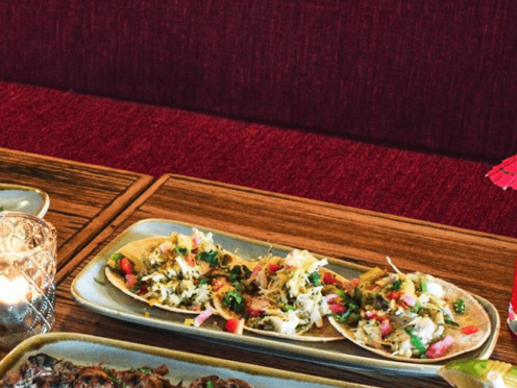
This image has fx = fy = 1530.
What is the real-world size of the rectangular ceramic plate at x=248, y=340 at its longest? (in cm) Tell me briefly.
Estimated 30.7 cm.
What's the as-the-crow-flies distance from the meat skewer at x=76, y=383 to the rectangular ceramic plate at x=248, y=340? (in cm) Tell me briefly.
Approximately 14.2 cm.
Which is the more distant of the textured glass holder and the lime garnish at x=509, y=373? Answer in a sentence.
The farther one is the textured glass holder.
